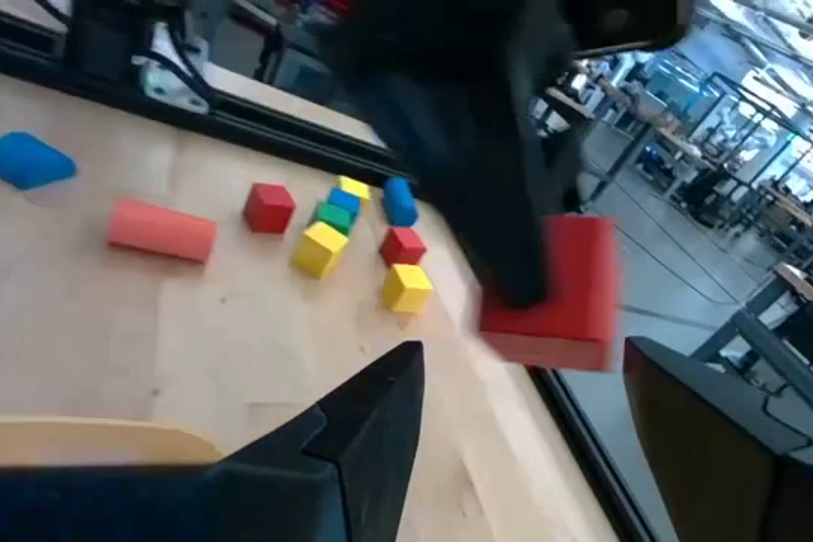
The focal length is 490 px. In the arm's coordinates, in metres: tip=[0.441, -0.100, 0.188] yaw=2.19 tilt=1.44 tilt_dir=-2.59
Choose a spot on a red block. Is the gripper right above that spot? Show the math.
Red block: at (566, 292)
Going straight down, the gripper lands at: (519, 355)
Offset right in the picture ≈ 0.003 m
Offset up in the picture ≈ 0.005 m
Picture right, in the arm's axes = (cos(yaw), sin(yaw)) = (cos(2.19), sin(2.19)) = (-0.580, 0.814)
Picture up, in the arm's axes = (-sin(yaw), cos(yaw)) = (-0.814, -0.580)
Move = offset right * picture right + offset up * picture up = 0.003 * (-0.580, 0.814) + 0.005 * (-0.814, -0.580) = (-0.006, 0.000) m
Target = tip + move = (0.441, -0.100) + (-0.006, 0.000) = (0.435, -0.100) m
Distance to move = sqrt((-0.006)^2 + 0.000^2) = 0.006 m
Lined up (within 0.02 m)? 0.006 < 0.02, so yes
